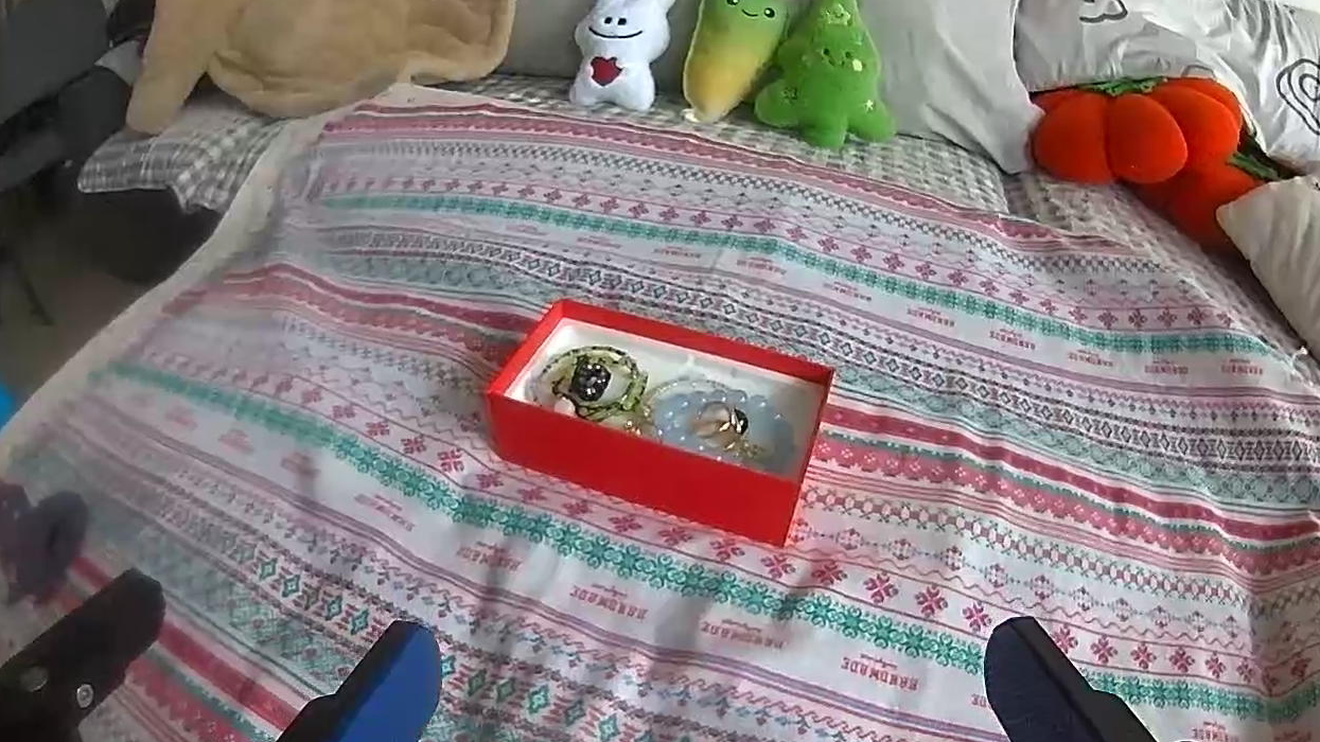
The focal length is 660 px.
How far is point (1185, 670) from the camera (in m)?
0.29
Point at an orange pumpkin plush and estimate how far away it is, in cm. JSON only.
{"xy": [1167, 140], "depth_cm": 61.8}
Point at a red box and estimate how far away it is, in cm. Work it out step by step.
Position in the image: (626, 464)
Edges: (500, 370), (809, 458)
Span in pixels = √((809 - 500)² + (458 - 370)²) = 321 px
True span ≈ 18.1 cm
Distance from the camera = focal length · true span / span in pixels = 660 · 18.1 / 321 = 37.2 cm
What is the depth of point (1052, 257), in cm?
52.4
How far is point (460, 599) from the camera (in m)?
0.31
